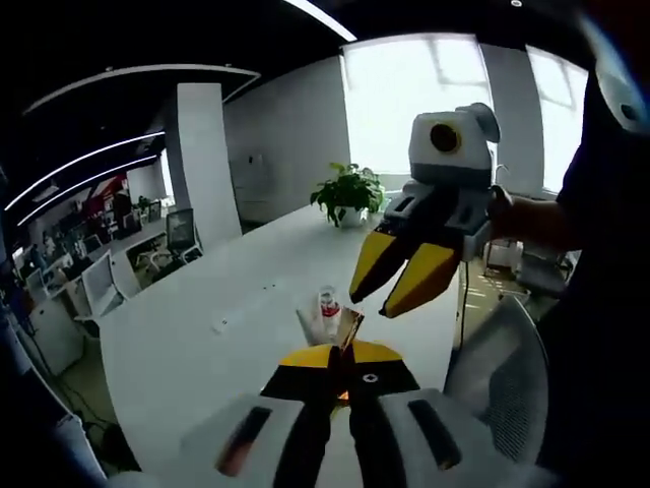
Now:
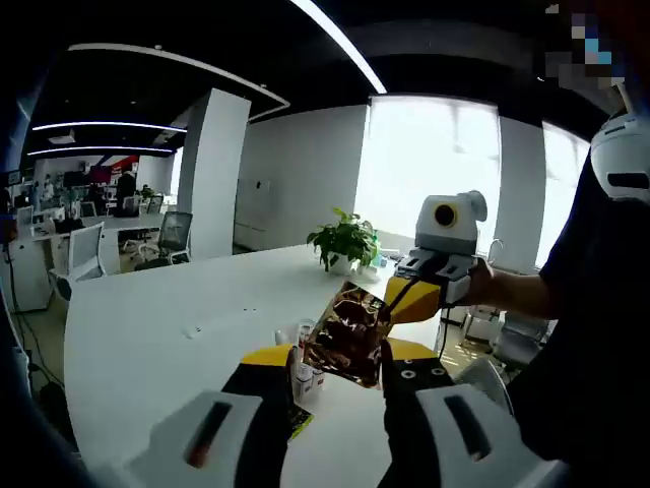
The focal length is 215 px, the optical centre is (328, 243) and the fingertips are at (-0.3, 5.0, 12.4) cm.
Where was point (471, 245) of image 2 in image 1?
[485, 174]
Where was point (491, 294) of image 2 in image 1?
[511, 228]
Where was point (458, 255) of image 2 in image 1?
[470, 190]
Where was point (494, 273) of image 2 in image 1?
[513, 201]
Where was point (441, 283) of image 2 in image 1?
[455, 243]
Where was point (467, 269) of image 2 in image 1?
[486, 210]
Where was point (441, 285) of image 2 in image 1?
[455, 247]
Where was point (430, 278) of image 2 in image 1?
[437, 235]
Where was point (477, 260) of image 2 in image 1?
[495, 192]
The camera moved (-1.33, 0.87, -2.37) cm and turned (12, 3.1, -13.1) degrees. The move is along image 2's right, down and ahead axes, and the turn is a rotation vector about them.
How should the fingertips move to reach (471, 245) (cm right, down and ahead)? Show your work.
Same point in image 1: (485, 174)
Lens distortion: too large to triangulate
Depth ≈ 19.1 cm
Right of the camera ≈ 15.1 cm
Down from the camera ≈ 0.2 cm
Offset = (right, down, depth) − fingertips = (15.1, 0.2, 19.1) − (-0.3, 5.0, 12.4) = (15.4, -4.8, 6.7) cm
Between the fingers? no
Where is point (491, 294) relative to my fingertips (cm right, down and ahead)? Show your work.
Same point in image 1: (511, 228)
Lens distortion: too large to triangulate
Depth ≈ 23.6 cm
Right of the camera ≈ 23.2 cm
Down from the camera ≈ 7.2 cm
Offset = (right, down, depth) − fingertips = (23.2, 7.2, 23.6) − (-0.3, 5.0, 12.4) = (23.5, 2.2, 11.2) cm
Between the fingers? no
